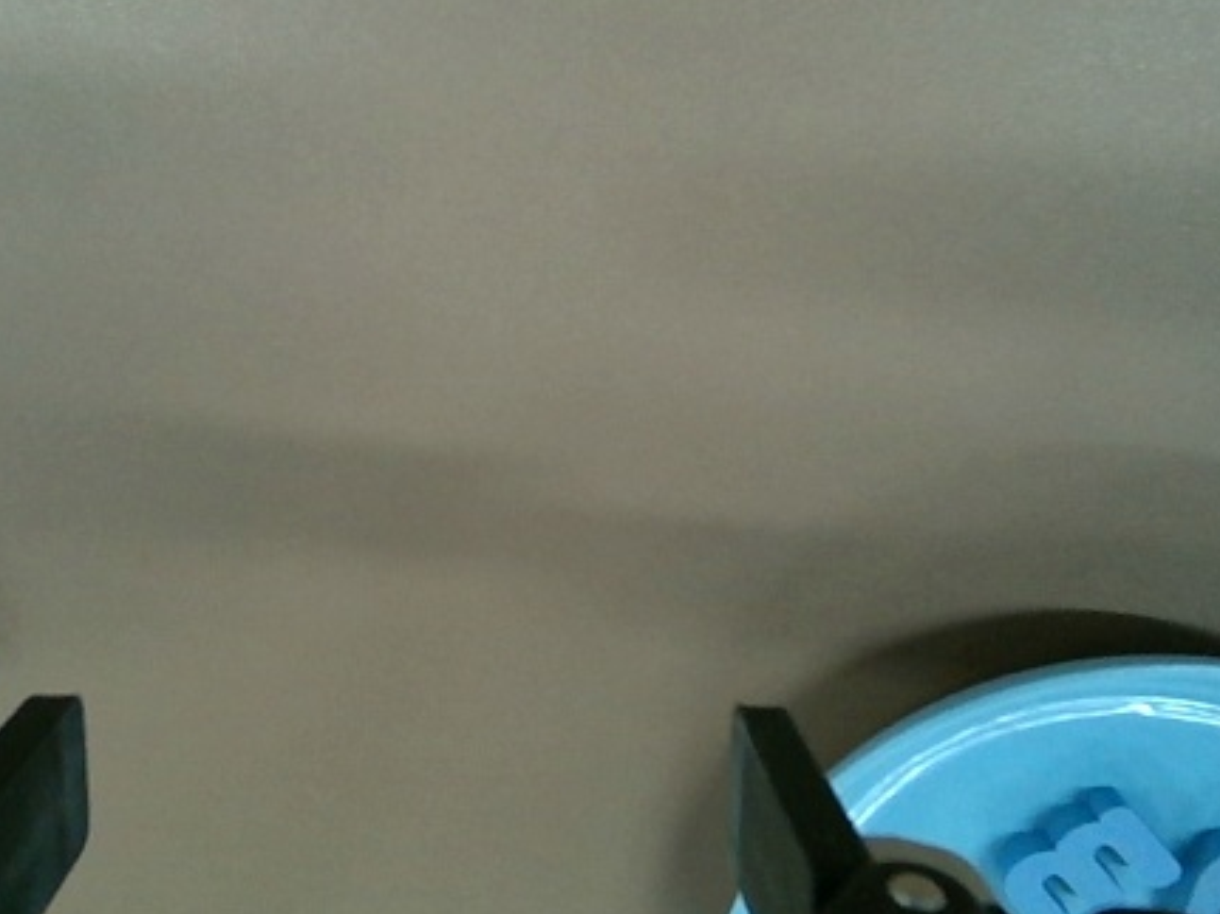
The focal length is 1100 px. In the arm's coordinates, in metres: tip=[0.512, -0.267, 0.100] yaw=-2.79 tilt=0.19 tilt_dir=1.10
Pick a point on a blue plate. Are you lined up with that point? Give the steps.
Blue plate: at (977, 745)
Going straight down, the gripper lands at: (499, 502)
Offset right in the picture ≈ 0.113 m
Offset up in the picture ≈ -0.054 m
Picture right, in the arm's axes = (cos(yaw), sin(yaw)) = (cos(-2.79), sin(-2.79)) = (-0.939, -0.344)
Picture up, in the arm's axes = (-sin(yaw), cos(yaw)) = (0.344, -0.939)
Move = offset right * picture right + offset up * picture up = 0.113 * (-0.939, -0.344) + (-0.054) * (0.344, -0.939) = (-0.125, 0.012) m
New position = tip + move = (0.512, -0.267) + (-0.125, 0.012) = (0.387, -0.255) m
Distance to move = sqrt((-0.125)^2 + 0.012^2) = 0.126 m
Lined up (within 0.02 m)? 0.126 >= 0.02, so no
